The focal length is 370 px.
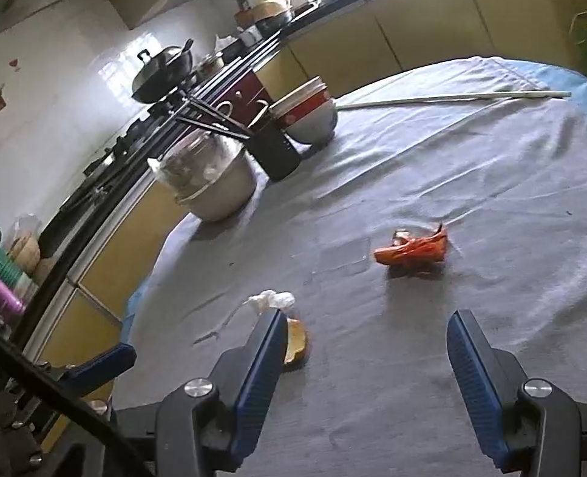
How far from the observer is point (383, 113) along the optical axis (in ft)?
2.120

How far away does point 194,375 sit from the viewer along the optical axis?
438mm

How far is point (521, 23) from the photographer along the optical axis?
113.7cm

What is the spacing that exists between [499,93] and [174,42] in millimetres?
1847

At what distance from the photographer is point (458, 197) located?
38.1cm

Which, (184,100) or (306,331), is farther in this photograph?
(184,100)

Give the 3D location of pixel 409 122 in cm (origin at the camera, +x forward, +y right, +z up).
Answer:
(56.4, 18.5, 18.8)

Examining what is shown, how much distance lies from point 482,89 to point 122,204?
2.652ft

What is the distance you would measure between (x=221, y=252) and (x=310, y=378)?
337 mm

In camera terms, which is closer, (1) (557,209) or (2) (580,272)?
(2) (580,272)

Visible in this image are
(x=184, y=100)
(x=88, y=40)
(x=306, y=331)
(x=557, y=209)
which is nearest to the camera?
(x=557, y=209)

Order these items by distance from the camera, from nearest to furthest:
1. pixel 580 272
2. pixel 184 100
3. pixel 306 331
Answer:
pixel 580 272
pixel 306 331
pixel 184 100

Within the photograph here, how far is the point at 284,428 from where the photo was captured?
0.311 m

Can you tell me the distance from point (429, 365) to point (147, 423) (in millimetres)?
246

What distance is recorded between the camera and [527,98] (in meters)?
0.423

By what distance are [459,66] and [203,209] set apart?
567 mm

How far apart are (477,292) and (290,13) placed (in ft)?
6.599

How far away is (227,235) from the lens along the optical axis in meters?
0.657

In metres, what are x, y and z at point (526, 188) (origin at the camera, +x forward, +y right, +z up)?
(0.326, 0.237, 0.050)

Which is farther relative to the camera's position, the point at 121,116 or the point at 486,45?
the point at 121,116

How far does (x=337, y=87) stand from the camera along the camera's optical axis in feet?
5.422

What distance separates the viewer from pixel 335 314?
37.4 centimetres

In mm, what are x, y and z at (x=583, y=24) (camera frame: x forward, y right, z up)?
(991, 1149, 887)
